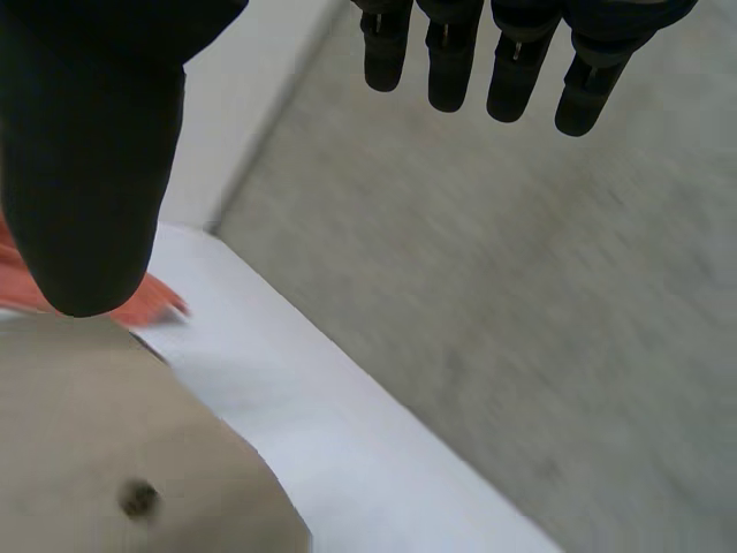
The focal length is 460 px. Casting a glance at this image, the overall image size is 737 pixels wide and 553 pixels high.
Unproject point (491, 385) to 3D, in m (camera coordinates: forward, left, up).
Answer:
(0.658, -0.184, -0.163)

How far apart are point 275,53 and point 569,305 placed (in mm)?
698

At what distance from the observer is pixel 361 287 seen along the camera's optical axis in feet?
2.583

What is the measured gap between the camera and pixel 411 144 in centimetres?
77.5

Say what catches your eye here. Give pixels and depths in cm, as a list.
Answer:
- orange cloth (144, 304): 49.4 cm

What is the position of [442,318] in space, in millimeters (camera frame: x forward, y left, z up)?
(707, -122, -71)

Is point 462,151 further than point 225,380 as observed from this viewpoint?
Yes

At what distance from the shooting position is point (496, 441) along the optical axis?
643 millimetres

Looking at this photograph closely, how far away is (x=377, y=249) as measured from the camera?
78.2cm

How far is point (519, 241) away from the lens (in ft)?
2.184

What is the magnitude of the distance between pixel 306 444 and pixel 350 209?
45.7cm

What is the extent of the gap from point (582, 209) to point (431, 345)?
0.295 m

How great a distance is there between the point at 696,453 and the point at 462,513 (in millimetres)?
286

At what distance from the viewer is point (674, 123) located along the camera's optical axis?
23.13 inches

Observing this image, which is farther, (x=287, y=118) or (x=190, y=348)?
(x=287, y=118)

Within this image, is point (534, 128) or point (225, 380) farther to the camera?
point (534, 128)

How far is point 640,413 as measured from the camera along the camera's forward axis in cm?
56.3

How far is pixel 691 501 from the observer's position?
0.527 metres
